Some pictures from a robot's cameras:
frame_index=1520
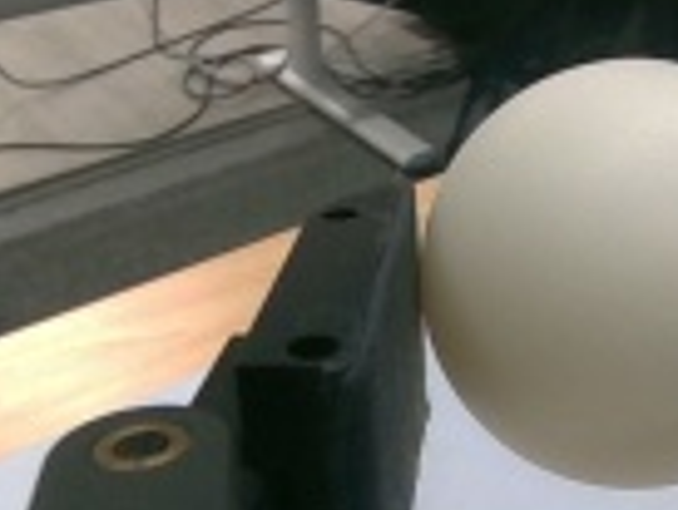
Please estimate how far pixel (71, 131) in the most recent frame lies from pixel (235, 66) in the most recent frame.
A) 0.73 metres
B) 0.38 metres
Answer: B)
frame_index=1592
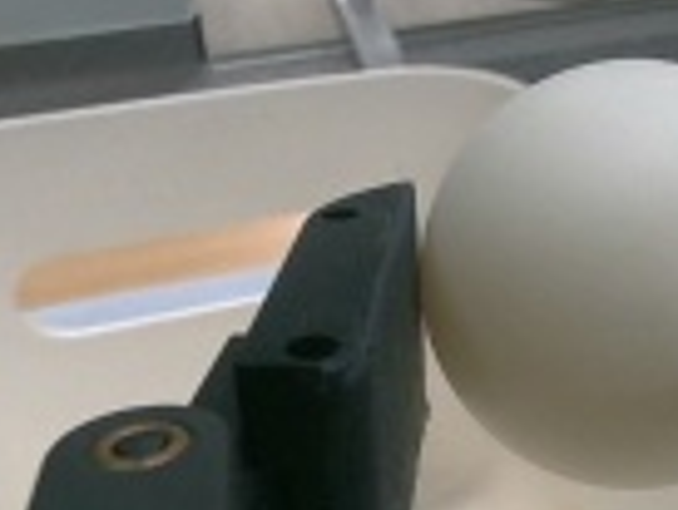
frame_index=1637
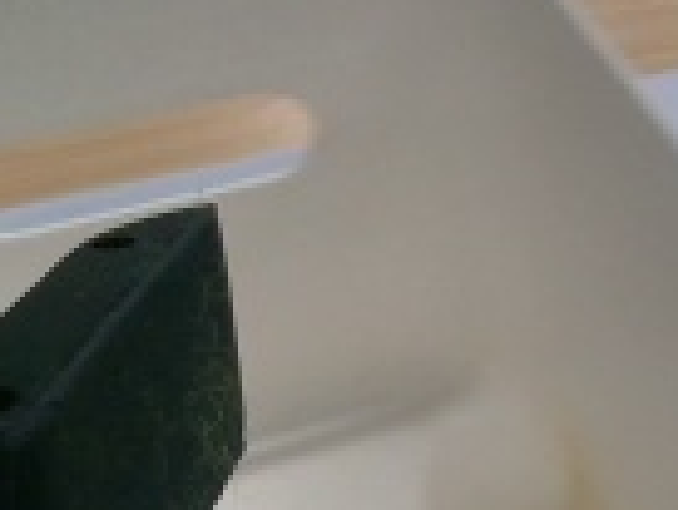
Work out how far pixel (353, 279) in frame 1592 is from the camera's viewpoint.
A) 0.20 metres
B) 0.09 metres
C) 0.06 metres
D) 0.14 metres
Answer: B)
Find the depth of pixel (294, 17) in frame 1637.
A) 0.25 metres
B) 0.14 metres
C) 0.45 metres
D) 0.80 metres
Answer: A)
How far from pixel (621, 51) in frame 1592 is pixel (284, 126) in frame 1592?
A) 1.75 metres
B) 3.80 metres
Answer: A)
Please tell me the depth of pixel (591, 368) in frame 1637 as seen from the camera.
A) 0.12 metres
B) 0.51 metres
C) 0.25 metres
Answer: C)
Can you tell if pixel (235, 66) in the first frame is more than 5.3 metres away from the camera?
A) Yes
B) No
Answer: B)
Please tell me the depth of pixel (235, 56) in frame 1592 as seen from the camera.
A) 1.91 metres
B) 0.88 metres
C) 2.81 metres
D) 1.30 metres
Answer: A)
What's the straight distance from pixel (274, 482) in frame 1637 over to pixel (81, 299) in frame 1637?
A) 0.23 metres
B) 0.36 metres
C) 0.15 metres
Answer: A)
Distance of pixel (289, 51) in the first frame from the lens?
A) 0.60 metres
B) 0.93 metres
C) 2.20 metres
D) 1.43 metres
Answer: C)
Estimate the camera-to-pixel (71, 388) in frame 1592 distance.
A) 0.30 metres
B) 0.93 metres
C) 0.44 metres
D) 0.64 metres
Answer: A)
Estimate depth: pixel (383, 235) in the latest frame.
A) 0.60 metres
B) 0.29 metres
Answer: B)
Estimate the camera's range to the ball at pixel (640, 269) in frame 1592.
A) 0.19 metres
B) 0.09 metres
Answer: B)
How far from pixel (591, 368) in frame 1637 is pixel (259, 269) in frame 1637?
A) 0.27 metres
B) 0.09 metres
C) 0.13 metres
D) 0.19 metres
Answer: B)
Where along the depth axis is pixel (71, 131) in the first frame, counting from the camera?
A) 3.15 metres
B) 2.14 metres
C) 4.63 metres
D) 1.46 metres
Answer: B)
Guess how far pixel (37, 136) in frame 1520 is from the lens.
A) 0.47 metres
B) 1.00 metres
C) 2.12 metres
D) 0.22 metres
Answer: C)
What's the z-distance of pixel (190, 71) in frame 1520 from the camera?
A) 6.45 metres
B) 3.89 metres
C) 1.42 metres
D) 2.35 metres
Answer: D)
